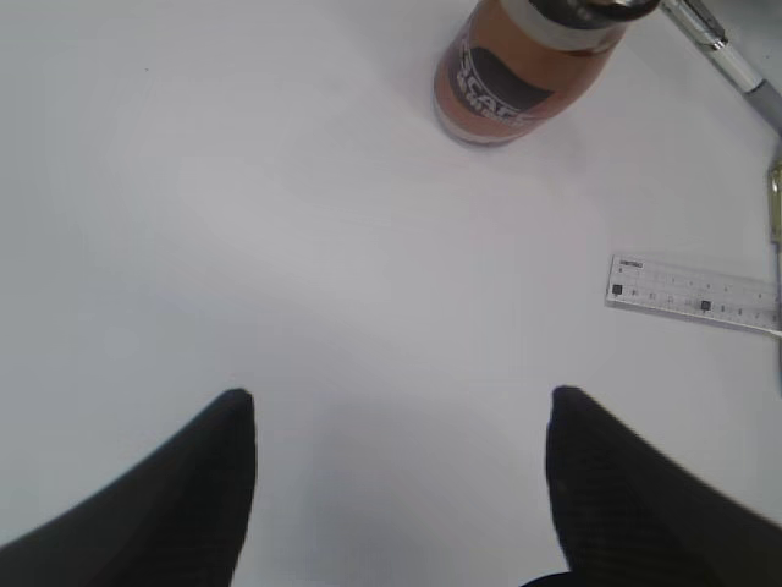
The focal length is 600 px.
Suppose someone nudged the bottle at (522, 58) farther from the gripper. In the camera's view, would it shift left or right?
Right.
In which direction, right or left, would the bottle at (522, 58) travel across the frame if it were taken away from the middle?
Right.
